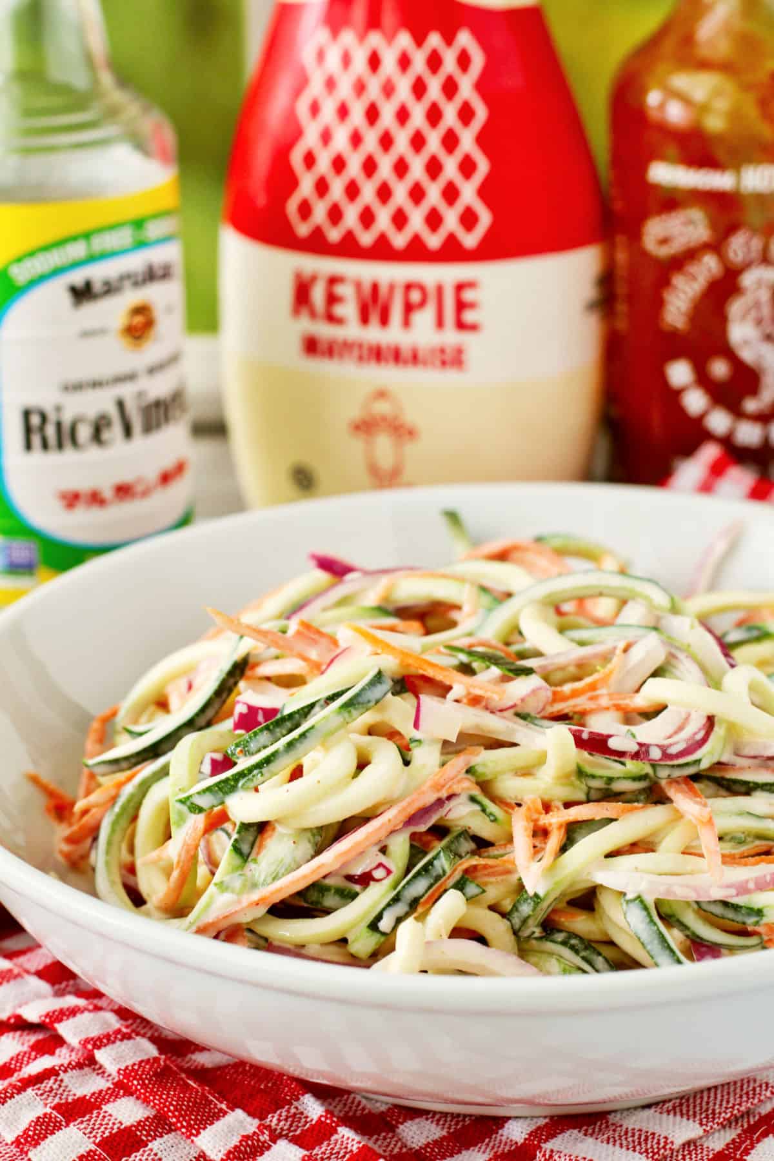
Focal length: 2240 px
Q1. The bottle label at pixel (x=409, y=369) — how long is it? Tell me briefly.
A1. Roughly 9.3 centimetres.

Q2. How wide does the hand have to open to take the shredded carrot at pixel (x=354, y=842)? Tell me briefly.
A2. 0.4 centimetres wide.

Q3. Is the bottle label at pixel (x=409, y=369) or is the sliced red onion at pixel (x=640, y=747) the farther one from the camera? Answer in a sentence.
A3. It's the bottle label.

Q4. Determine the distance from the sliced red onion at pixel (x=640, y=747) to the cucumber strip with green skin at pixel (x=288, y=745). Tell me briefly.
A4. Close to 6.2 centimetres.

Q5. For this image, determine the depth of the cucumber strip with green skin at pixel (x=288, y=745). Answer in a sentence.
A5. It's 39.5 centimetres away.

Q6. What is the longest dimension of the shredded carrot at pixel (x=354, y=842)? Answer in a sentence.
A6. My estimate is 5.7 centimetres.

